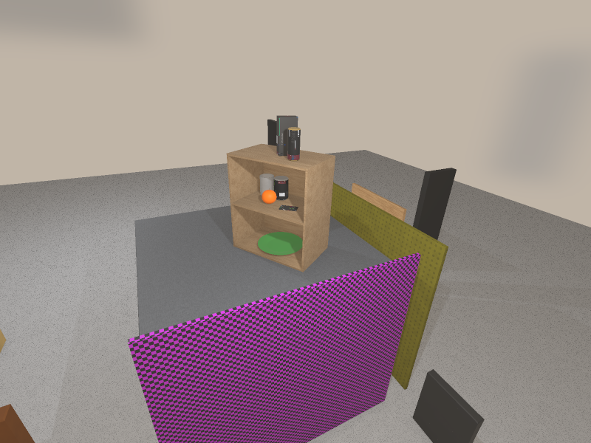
Given the box near 283,132 and the plate near 280,243, return the one farther from the camera.
Answer:
plate
From this vantage point, how far off is the spot at 453,441 (metres)?
Answer:
1.5
Is it the case that the spot at 300,187 lies farther from the camera than the spot at 334,212?
Answer:
no
